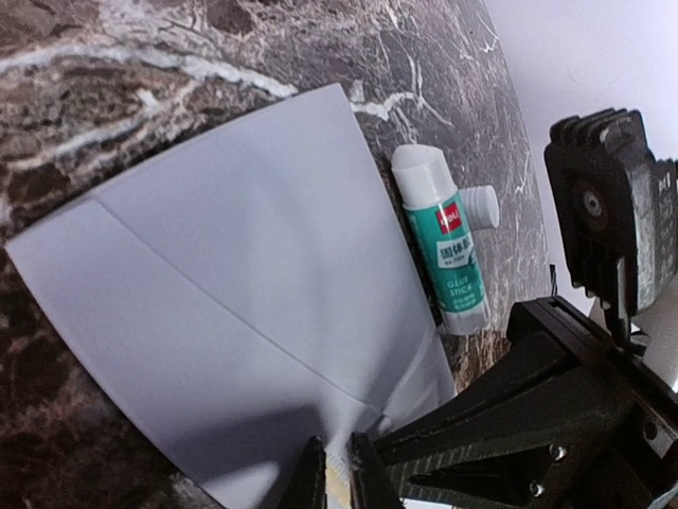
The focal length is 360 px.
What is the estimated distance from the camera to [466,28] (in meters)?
0.28

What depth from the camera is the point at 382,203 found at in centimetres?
13.1

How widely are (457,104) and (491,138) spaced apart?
0.08 metres

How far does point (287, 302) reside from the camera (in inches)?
3.63

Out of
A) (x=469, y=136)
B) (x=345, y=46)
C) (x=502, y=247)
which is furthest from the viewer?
(x=502, y=247)

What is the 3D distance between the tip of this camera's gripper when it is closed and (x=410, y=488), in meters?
0.03

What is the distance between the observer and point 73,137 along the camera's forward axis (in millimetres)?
55

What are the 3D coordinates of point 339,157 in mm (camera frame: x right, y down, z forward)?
(3, -31, 113)

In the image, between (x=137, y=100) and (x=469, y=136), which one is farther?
(x=469, y=136)

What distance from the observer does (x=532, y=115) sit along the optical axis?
495 mm

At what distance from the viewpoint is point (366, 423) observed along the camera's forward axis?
11.4 centimetres

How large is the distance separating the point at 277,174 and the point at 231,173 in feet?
0.05

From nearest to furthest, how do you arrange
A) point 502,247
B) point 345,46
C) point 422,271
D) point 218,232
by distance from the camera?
1. point 218,232
2. point 345,46
3. point 422,271
4. point 502,247

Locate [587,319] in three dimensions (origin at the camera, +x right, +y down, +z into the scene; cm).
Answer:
(10.5, 2.6, 12.1)

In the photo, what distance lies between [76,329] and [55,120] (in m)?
0.04

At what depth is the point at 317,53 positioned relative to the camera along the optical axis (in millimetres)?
112

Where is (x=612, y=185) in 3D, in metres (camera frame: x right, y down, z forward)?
(0.067, -0.017, 0.067)

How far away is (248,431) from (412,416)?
0.274ft

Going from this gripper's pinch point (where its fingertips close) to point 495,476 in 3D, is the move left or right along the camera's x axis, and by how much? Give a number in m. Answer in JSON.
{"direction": "right", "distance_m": 0.060}

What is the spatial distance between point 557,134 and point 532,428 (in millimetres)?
83

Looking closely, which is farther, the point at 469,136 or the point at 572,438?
the point at 469,136

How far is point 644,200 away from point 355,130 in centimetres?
9.3

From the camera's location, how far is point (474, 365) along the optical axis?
20.5cm

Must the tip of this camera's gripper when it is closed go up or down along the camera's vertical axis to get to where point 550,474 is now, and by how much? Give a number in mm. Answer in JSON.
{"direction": "down", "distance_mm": 19}

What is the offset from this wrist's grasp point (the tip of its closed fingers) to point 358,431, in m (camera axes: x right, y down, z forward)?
(0.007, 0.004, 0.018)

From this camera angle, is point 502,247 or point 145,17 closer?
point 145,17

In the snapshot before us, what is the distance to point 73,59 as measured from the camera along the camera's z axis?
5.3 cm
